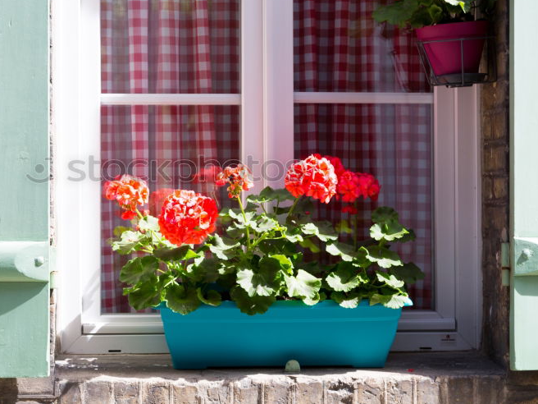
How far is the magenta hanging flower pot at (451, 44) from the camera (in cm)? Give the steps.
Opposite edges: (415, 35), (487, 35)
Actual size ≈ 20.2 cm
Size in the image = 487 - 415 = 72 px
Focal length ≈ 720 px
Distance from the camera = focal length * actual size / size in the image = 720 * 20.2 / 72 = 202.0 cm
